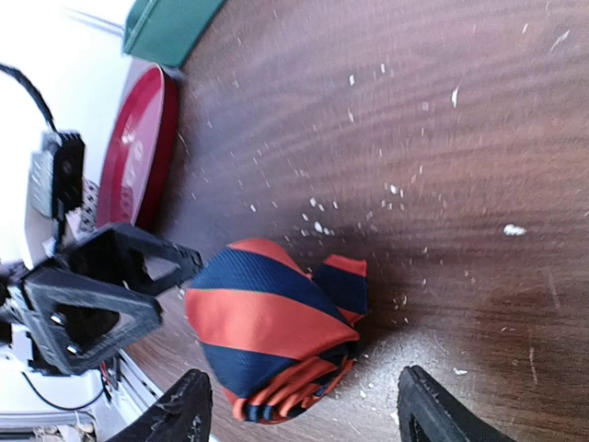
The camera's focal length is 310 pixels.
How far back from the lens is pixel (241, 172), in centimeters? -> Estimated at 24 cm.
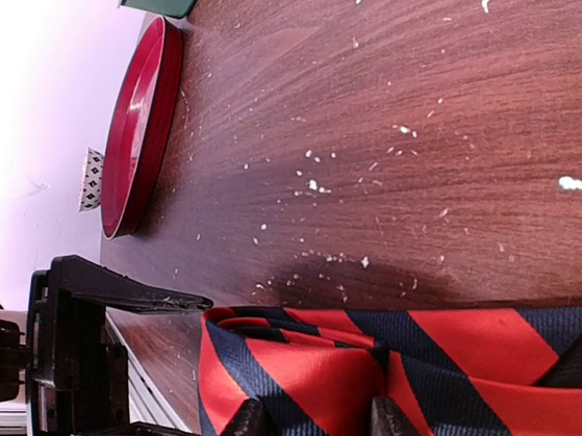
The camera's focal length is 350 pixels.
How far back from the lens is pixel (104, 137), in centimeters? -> Estimated at 67 cm.
